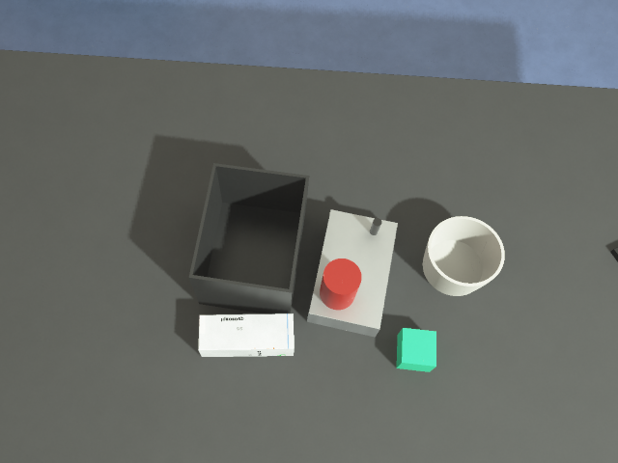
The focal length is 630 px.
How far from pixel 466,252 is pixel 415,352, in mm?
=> 146 millimetres.
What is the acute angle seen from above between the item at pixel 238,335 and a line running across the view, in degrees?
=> 3°.
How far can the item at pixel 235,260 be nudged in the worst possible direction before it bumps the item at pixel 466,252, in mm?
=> 135 millimetres.
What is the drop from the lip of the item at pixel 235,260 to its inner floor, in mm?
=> 90 millimetres.
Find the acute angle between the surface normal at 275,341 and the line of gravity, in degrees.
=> 0°.
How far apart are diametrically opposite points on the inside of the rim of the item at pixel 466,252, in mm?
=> 74 millimetres.
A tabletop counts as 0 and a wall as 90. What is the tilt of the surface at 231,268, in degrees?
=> 0°.
